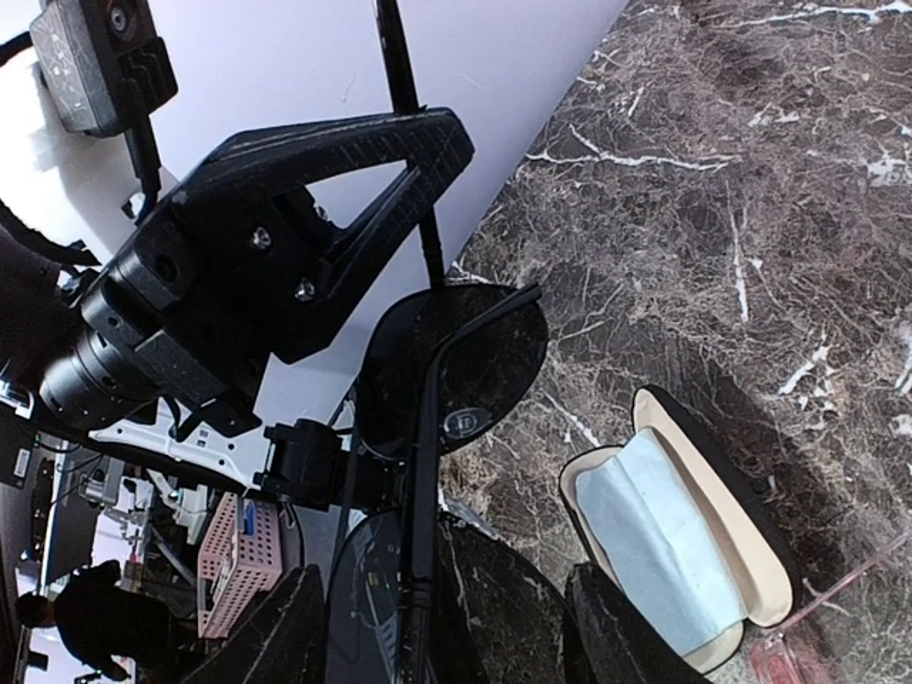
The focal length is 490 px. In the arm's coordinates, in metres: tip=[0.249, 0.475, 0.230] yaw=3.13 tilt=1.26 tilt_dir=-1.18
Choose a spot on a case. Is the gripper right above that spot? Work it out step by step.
Case: at (748, 537)
Spot straight below the gripper: (750, 585)
Error right in the image ≈ 0.014 m
Error up in the image ≈ 0.022 m
Image right, in the arm's axes = (cos(yaw), sin(yaw)) = (cos(3.13), sin(3.13)) = (-1.000, 0.012)
Image up, in the arm's axes = (-sin(yaw), cos(yaw)) = (-0.012, -1.000)
Move = error right × image right + error up × image up = 0.014 × (-1.000, 0.012) + 0.022 × (-0.012, -1.000) = (-0.014, -0.022) m
New position = tip + move = (0.249, 0.475) + (-0.014, -0.022) = (0.235, 0.453) m
Distance to move = √((-0.014)² + (-0.022)²) = 0.026 m
Lined up (within 0.02 m)? 0.026 ≥ 0.02, so no
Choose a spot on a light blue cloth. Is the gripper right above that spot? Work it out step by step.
Light blue cloth: at (647, 523)
Spot straight below the gripper: (750, 585)
Error right in the image ≈ -0.057 m
Error up in the image ≈ 0.053 m
Image right, in the arm's axes = (cos(yaw), sin(yaw)) = (cos(3.13), sin(3.13)) = (-1.000, 0.012)
Image up, in the arm's axes = (-sin(yaw), cos(yaw)) = (-0.012, -1.000)
Move = error right × image right + error up × image up = -0.057 × (-1.000, 0.012) + 0.053 × (-0.012, -1.000) = (0.056, -0.054) m
New position = tip + move = (0.249, 0.475) + (0.056, -0.054) = (0.305, 0.421) m
Distance to move = √(0.056² + (-0.054)²) = 0.078 m
Lined up (within 0.02 m)? 0.078 ≥ 0.02, so no
